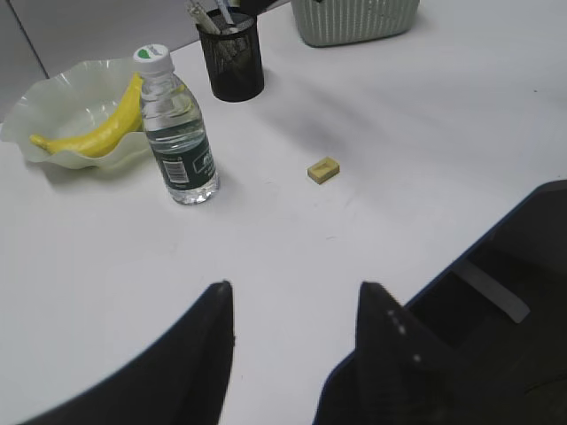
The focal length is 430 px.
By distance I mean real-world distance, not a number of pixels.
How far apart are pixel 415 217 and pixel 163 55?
0.289 meters

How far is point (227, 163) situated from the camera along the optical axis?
1.744ft

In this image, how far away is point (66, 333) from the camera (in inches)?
15.38

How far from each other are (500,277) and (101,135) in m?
1.093

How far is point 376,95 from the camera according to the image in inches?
23.69

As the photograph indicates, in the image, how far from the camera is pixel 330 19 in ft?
2.166

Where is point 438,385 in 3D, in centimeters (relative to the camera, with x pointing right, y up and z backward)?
(2.5, -3.1, -7.2)

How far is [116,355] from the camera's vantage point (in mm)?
372

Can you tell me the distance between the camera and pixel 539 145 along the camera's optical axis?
1.666 ft

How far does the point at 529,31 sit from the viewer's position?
0.683m

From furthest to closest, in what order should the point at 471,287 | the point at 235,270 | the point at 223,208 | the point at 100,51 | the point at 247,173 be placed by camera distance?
the point at 471,287, the point at 100,51, the point at 247,173, the point at 223,208, the point at 235,270

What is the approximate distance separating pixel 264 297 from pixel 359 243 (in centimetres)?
10.9

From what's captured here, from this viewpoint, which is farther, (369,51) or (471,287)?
(471,287)

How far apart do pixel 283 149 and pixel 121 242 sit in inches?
8.53

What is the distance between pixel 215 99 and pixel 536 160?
0.416 meters

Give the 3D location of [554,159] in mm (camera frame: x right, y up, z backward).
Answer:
(302, 41, -491)

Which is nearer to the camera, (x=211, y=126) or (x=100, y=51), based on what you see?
(x=211, y=126)

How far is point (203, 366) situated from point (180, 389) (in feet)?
0.052

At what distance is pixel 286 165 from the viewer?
20.49 inches

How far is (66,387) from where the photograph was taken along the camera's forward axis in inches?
14.04

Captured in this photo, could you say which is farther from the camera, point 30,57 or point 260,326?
point 30,57

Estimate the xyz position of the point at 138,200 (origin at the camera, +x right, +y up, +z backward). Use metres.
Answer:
(-0.166, -0.005, -0.499)

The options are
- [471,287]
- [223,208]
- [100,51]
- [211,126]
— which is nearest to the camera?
[223,208]
